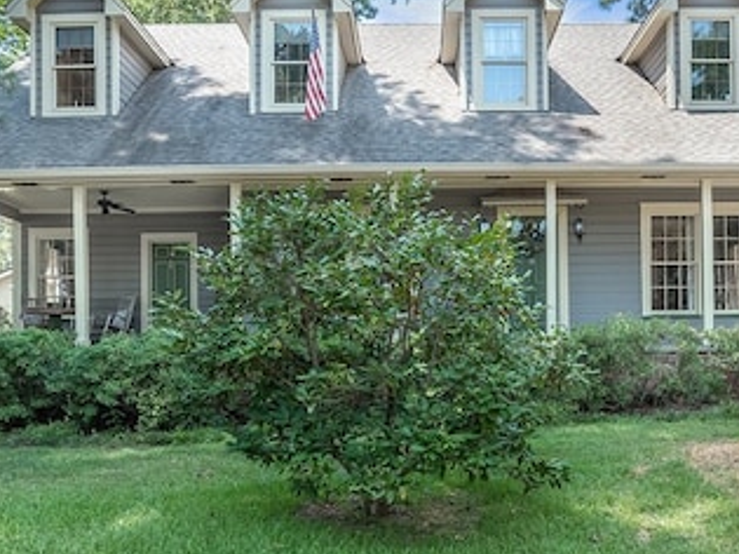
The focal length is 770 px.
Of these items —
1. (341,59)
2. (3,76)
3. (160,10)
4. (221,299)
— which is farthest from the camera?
(160,10)

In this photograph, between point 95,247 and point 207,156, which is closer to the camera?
point 207,156

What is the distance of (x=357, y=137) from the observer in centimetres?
1077

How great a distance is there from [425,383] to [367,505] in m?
0.90

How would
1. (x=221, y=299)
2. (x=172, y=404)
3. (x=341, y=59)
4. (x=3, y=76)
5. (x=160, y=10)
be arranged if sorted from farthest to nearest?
1. (x=160, y=10)
2. (x=341, y=59)
3. (x=3, y=76)
4. (x=172, y=404)
5. (x=221, y=299)

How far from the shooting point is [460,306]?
4034 mm

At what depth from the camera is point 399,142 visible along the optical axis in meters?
10.6

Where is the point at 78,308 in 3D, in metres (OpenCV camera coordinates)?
(-3.72, 0.41, 10.28)

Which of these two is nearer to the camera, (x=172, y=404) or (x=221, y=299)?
(x=221, y=299)

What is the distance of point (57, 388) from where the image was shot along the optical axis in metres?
8.42

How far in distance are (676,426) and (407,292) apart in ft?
15.1

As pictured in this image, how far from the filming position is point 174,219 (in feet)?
40.7

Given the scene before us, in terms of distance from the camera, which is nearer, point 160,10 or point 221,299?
point 221,299

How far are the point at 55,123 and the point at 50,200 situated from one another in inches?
51.0

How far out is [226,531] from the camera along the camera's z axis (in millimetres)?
4205

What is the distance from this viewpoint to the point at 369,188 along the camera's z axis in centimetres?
443

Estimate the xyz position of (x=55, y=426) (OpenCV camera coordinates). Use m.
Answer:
(-3.32, 1.59, 8.50)

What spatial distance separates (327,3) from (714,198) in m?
6.48

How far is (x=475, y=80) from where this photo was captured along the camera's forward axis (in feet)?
37.3

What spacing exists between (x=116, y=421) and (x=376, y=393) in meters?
5.42

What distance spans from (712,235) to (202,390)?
837cm

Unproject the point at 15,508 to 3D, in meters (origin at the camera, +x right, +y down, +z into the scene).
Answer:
(-2.15, 1.42, 4.90)

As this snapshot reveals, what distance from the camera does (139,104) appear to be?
39.2ft
